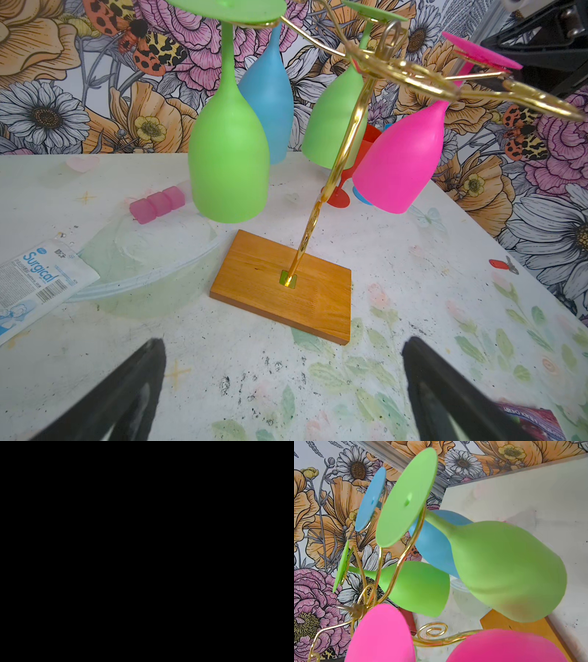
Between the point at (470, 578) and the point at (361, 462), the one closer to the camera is the point at (470, 578).
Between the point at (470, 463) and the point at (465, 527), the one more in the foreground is the point at (465, 527).
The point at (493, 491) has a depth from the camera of 23.6 inches.
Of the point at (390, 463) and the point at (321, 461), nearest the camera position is the point at (321, 461).
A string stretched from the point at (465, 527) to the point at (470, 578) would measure 1.7 inches.
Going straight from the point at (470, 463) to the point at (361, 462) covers 13.8 inches.
